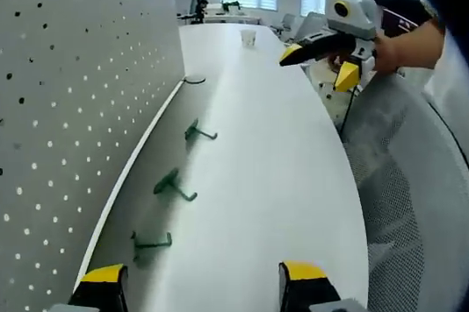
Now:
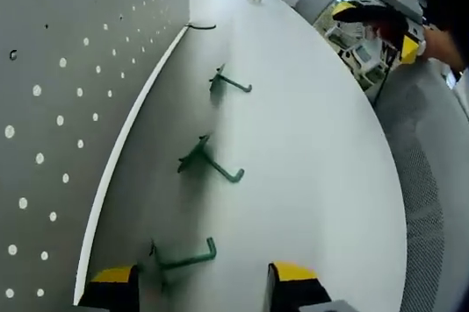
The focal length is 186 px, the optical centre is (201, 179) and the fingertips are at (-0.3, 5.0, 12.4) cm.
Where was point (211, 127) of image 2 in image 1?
[181, 165]
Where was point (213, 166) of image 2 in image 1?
[177, 191]
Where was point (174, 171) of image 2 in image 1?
[153, 193]
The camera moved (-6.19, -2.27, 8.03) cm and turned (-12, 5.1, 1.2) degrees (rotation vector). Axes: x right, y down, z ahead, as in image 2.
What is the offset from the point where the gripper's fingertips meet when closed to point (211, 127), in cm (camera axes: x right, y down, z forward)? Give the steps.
Match in image 1: (181, 165)
Lens distortion: small
With the camera's turn undone = (181, 165) rotated by (12, -5.1, -1.2) degrees = (162, 125)
Disparity in x = 162 - 211 = -49 px
Pixels from centre = 162 - 201 = -39 px
Depth = (focal length * move right - pixels from centre * move ahead) / disparity = (186 * (-6.19) - (-39) * 8.03) / (-49) = (-1151.34 - (-313.17)) / (-49) = -838.17 / (-49) = 17.1 cm
Right of the camera = (x - centre x) * depth / focal length = (211 - 201) * 17.1 / 186 = 0.9 cm
Down from the camera = (y - centre y) * depth / focal length = (127 - 179) * 17.1 / 186 = -4.8 cm
Offset = (right, down, depth) - fingertips = (0.9, -4.8, 17.1) - (-0.3, 5.0, 12.4) = (1.2, -9.8, 4.7) cm
Between the fingers? no
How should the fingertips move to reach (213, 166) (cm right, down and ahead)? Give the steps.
Match in image 1: (177, 191)
Lens distortion: small
With the camera's turn undone = (177, 191) rotated by (12, -5.1, -1.2) degrees = (159, 152)
Disparity in x = 159 - 213 = -54 px
Pixels from centre = 159 - 201 = -42 px
Depth = (focal length * move right - pixels from centre * move ahead) / disparity = (186 * (-6.19) - (-42) * 8.03) / (-54) = (-1151.34 - (-337.26)) / (-54) = -814.08 / (-54) = 15.1 cm
Right of the camera = (x - centre x) * depth / focal length = (213 - 201) * 15.1 / 186 = 1.0 cm
Down from the camera = (y - centre y) * depth / focal length = (166 - 179) * 15.1 / 186 = -1.1 cm
Offset = (right, down, depth) - fingertips = (1.0, -1.1, 15.1) - (-0.3, 5.0, 12.4) = (1.3, -6.1, 2.7) cm
Between the fingers? no
